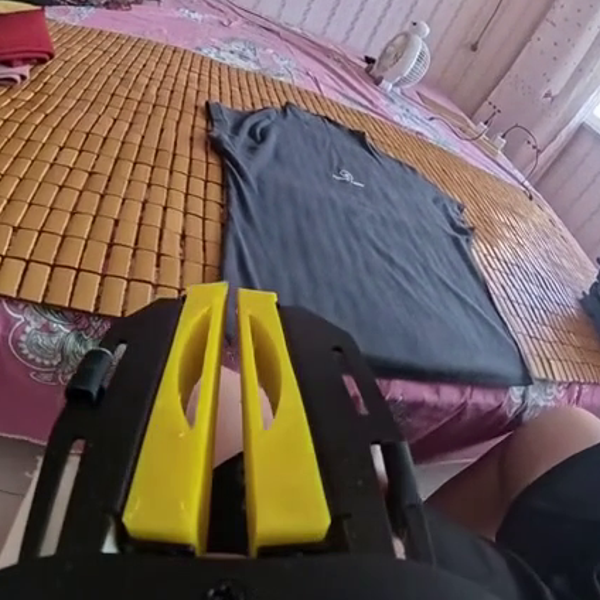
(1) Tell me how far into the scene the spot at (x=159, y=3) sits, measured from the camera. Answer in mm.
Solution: 1295 mm
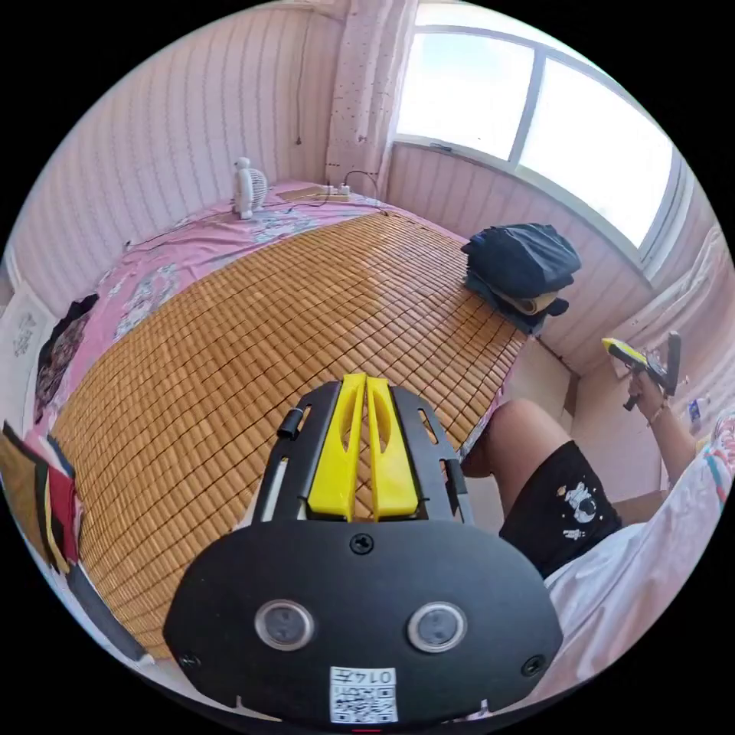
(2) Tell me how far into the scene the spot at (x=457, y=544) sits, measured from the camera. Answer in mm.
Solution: 44 mm
